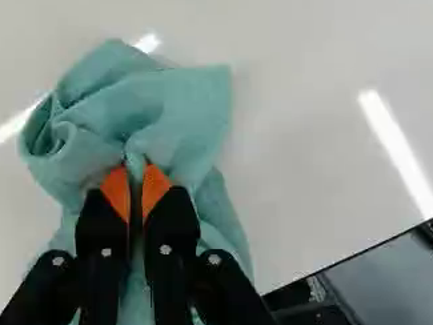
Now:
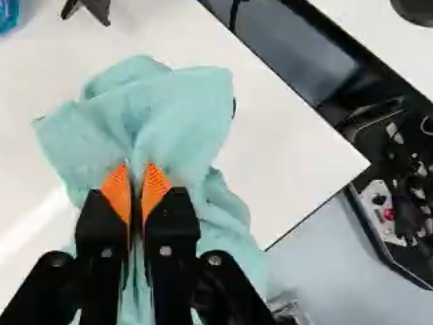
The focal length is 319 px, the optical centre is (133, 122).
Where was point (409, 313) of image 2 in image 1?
[419, 282]
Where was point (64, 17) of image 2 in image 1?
out of view
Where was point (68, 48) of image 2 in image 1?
out of view
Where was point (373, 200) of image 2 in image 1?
out of view
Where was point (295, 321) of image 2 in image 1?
hidden
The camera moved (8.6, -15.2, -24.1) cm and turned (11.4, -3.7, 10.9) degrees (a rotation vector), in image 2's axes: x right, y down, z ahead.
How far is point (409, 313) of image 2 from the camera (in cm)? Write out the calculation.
Match in image 1: (419, 282)
Lens distortion: too large to triangulate
Estimated depth ≈ 98.7 cm
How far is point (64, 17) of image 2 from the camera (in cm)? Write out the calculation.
Match in image 1: out of view, so can't triangulate
Estimated depth ≈ 49.1 cm
